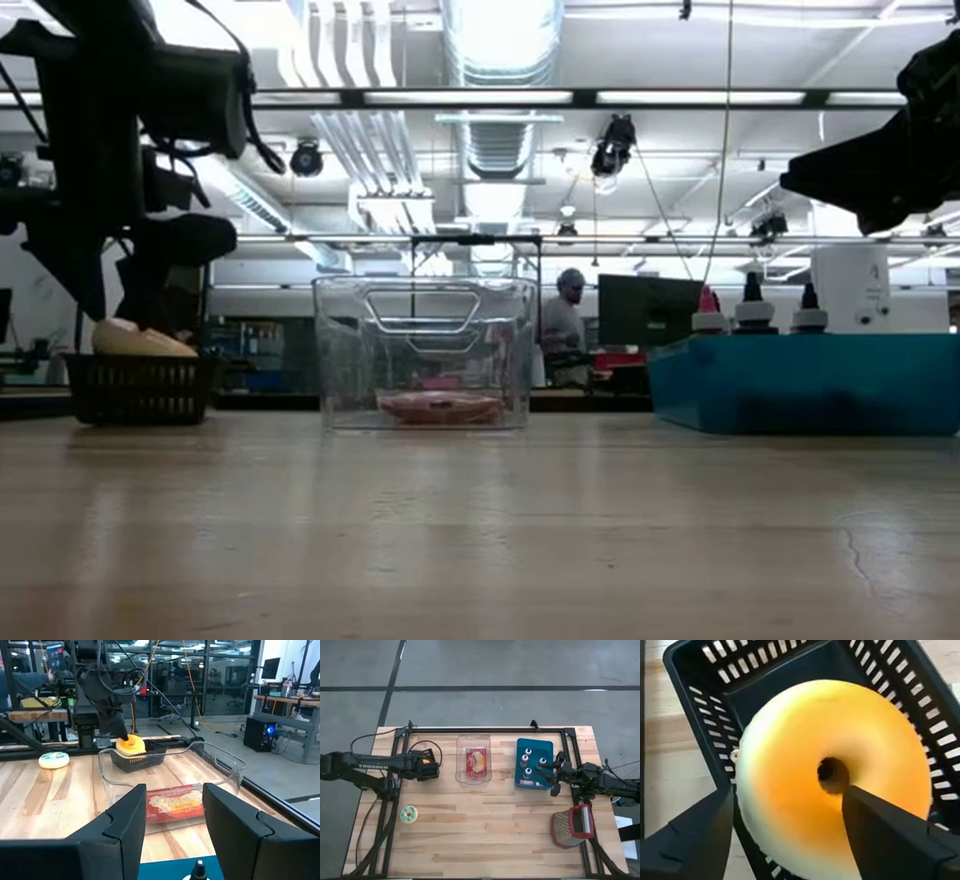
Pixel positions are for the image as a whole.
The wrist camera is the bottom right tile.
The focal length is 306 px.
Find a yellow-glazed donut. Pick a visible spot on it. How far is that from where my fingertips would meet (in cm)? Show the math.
Where the fingertips would meet: pixel (790, 797), depth ≈ 11.0 cm
Yellow-glazed donut: pixel (787, 760), depth ≈ 11.3 cm
Ahead = object depth − fingertip depth = 11.3 − 11.0 = 0.3 cm
Right of the fingertips ≈ -0.1 cm
Down from the fingertips ≈ -1.3 cm
Distance = √(ahead² + right² + down²) = √(0.3² + (-0.1)² + (-1.3)²) = 1.3 cm
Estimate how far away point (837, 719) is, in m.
0.115
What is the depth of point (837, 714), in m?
0.116
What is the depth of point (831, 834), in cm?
11.0
